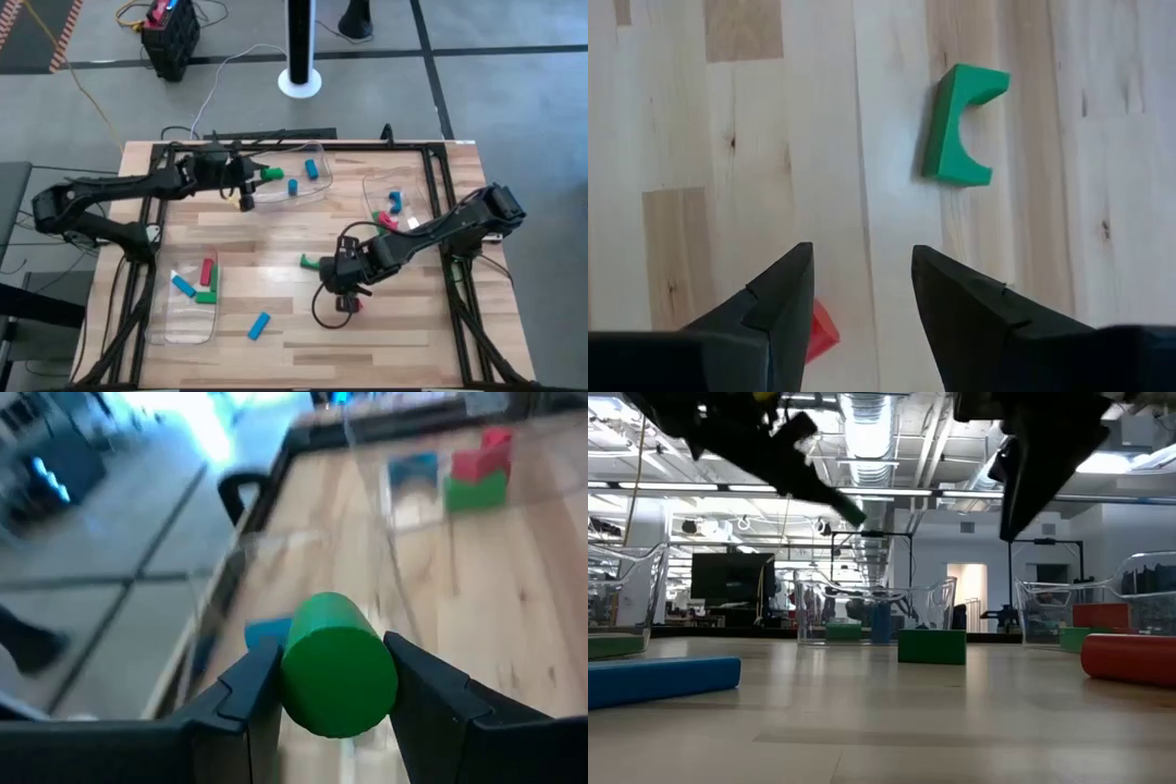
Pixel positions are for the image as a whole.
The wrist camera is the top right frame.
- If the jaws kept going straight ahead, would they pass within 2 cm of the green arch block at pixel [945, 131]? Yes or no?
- no
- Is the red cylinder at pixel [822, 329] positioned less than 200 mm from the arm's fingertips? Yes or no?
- yes
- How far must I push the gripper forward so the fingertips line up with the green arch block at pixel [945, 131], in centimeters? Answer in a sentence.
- Along the tool axis, the green arch block at pixel [945, 131] sits beyond the tool tip by 8.8 cm.
